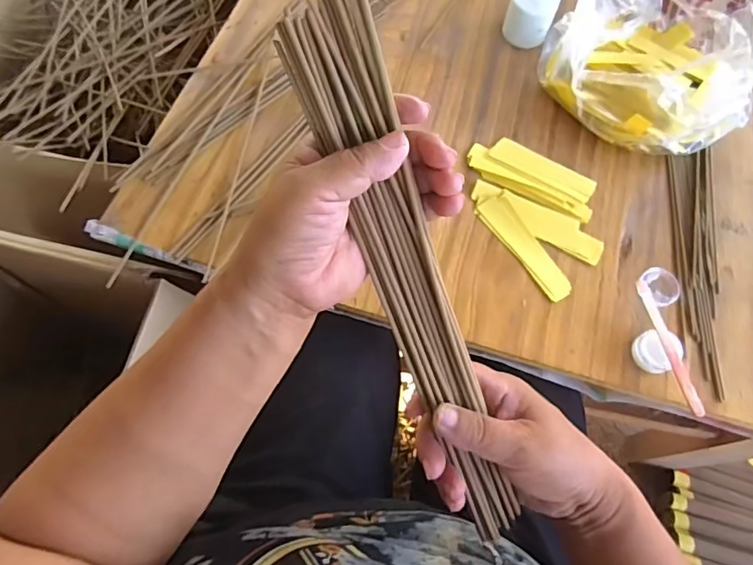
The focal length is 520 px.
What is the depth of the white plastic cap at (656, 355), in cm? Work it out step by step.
Edges: (631, 351), (683, 351)
Physical span ~ 4.8 cm
Span in pixels = 683 - 631 = 52 px
Distance from the camera = focal length * physical span / span in pixels = 520 * 4.8 / 52 = 48.0 cm
